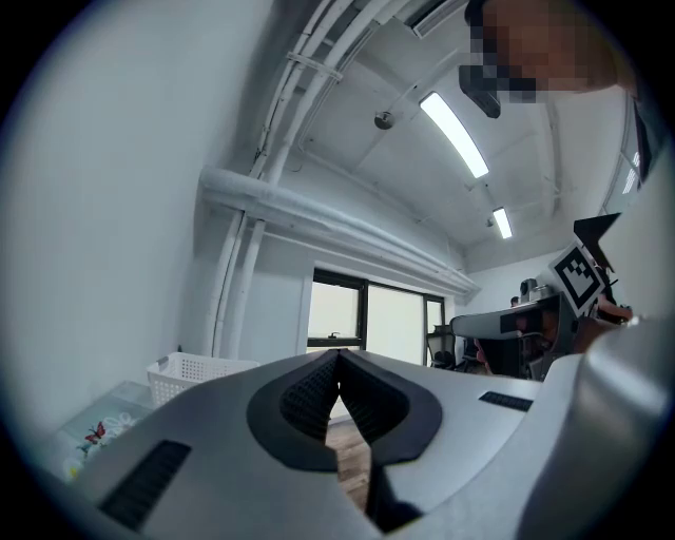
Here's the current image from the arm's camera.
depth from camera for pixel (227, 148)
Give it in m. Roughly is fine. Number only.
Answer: 1.02
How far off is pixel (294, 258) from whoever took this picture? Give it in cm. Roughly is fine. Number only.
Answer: 161
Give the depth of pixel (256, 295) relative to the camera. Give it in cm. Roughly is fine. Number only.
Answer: 133
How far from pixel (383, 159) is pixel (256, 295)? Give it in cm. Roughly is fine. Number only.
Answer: 239
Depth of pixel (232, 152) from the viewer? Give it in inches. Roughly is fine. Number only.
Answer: 46
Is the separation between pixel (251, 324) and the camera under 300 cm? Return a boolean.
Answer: true
